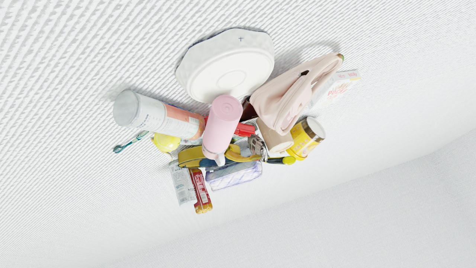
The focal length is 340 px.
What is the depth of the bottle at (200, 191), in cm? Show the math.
Edge pixels: (192, 168), (205, 212)
True size: about 15.3 cm
Apparent size = sqrt((205 - 192)^2 + (212 - 168)^2) = 46 px
Distance = focal length * true size / apparent size = 340 * 15.3 / 46 = 113.1 cm
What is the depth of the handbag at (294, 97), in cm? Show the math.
Edge pixels: (334, 52), (272, 130)
True size: about 23.1 cm
Apparent size = sqrt((334 - 272)^2 + (130 - 52)^2) = 100 px
Distance = focal length * true size / apparent size = 340 * 23.1 / 100 = 78.5 cm
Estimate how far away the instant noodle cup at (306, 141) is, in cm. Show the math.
Edge pixels: (319, 122), (288, 153)
True size: about 14.6 cm
Apparent size = sqrt((319 - 288)^2 + (153 - 122)^2) = 44 px
Distance = focal length * true size / apparent size = 340 * 14.6 / 44 = 112.8 cm
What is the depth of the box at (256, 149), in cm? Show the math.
Edge pixels: (251, 134), (264, 161)
True size: about 9.2 cm
Apparent size = sqrt((264 - 251)^2 + (161 - 134)^2) = 30 px
Distance = focal length * true size / apparent size = 340 * 9.2 / 30 = 104.3 cm
